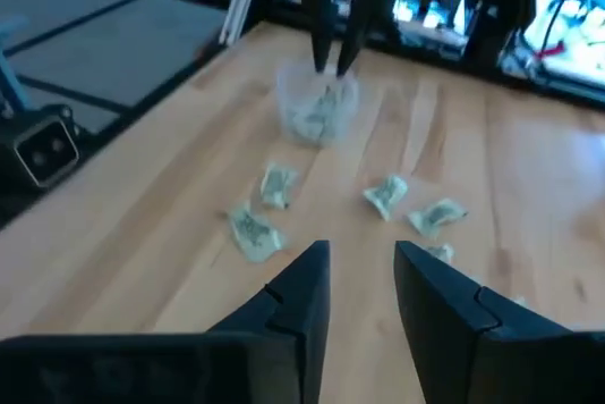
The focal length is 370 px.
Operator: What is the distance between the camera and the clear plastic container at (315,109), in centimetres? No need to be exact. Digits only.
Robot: 37
